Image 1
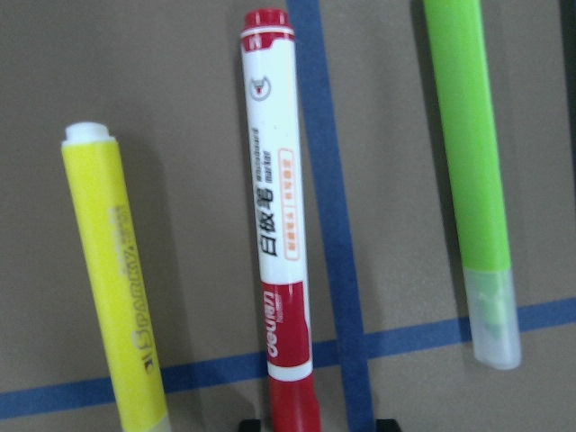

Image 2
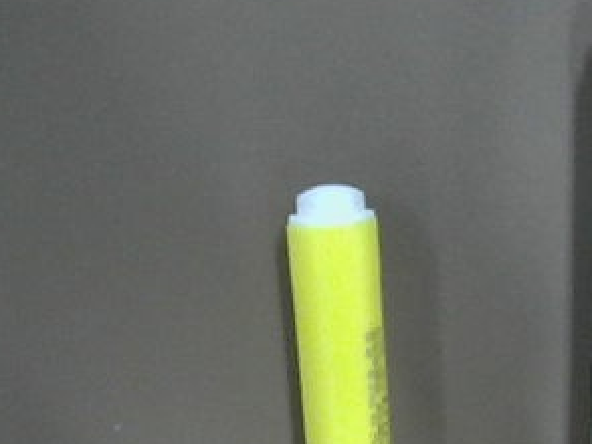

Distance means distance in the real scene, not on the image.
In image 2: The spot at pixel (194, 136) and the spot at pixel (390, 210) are 4 centimetres apart.
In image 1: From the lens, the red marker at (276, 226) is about 13 centimetres away.
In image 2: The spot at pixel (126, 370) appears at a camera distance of 18 centimetres.
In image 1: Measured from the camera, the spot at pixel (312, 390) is 14 centimetres away.
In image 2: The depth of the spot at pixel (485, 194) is 17 centimetres.
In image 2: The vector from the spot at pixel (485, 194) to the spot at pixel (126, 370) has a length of 8 centimetres.
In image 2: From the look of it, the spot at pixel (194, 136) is 18 centimetres from the camera.
